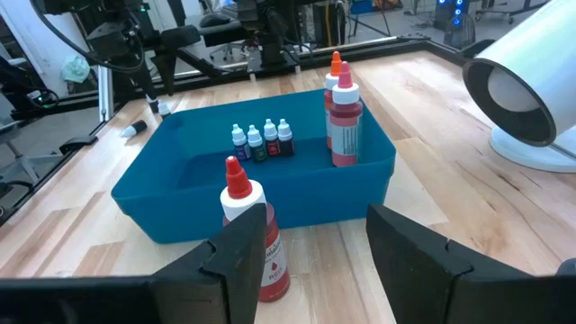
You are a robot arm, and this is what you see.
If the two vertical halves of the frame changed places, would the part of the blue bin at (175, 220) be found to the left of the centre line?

no

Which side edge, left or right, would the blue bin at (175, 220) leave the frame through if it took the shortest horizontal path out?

left

